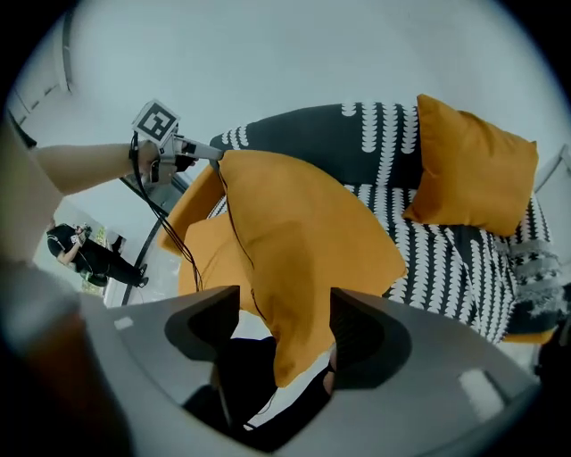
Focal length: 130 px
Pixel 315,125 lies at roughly 41 centimetres from the camera.
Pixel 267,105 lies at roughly 45 centimetres from the camera.
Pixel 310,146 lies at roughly 47 centimetres from the camera.
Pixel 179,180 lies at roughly 139 centimetres from the camera.
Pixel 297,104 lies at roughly 42 centimetres from the camera.
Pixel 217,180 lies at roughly 76 centimetres from the camera.
